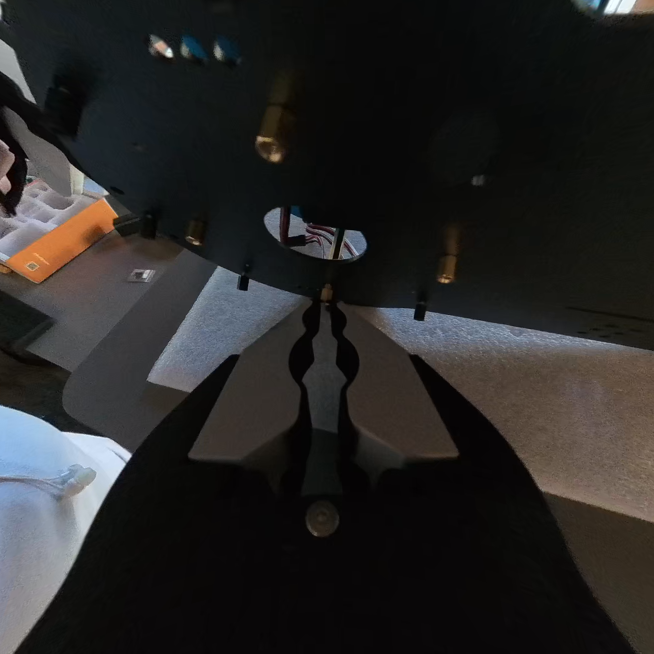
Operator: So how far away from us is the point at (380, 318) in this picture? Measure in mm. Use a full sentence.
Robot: The range from the camera to the point at (380, 318) is 170 mm.
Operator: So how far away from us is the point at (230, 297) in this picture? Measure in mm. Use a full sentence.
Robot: The range from the camera to the point at (230, 297) is 191 mm.
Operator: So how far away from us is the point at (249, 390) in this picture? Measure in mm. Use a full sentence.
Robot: The range from the camera to the point at (249, 390) is 82 mm.
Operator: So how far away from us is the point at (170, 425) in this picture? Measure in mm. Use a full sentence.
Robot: The range from the camera to the point at (170, 425) is 72 mm.
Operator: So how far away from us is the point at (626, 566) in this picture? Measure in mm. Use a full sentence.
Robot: The range from the camera to the point at (626, 566) is 103 mm.
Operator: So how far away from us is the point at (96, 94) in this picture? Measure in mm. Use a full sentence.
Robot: The range from the camera to the point at (96, 94) is 62 mm.
